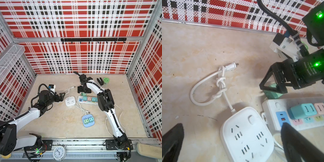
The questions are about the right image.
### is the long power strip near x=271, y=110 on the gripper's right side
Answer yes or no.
yes

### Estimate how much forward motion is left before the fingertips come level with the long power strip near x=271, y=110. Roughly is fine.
5 inches

